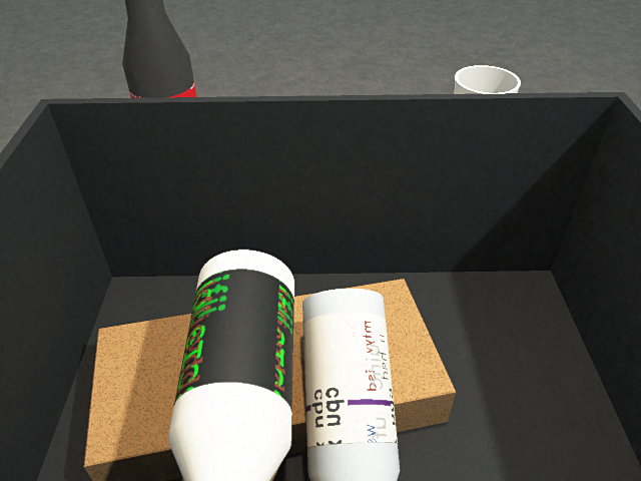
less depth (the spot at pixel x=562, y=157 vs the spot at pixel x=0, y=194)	spot at pixel x=0, y=194
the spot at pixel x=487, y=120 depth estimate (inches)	15.1
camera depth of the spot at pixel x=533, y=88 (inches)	104.9
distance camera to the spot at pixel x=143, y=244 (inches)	18.0
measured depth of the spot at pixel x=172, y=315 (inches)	17.7
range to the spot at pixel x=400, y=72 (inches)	110.3
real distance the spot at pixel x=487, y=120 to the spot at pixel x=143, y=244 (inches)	11.3
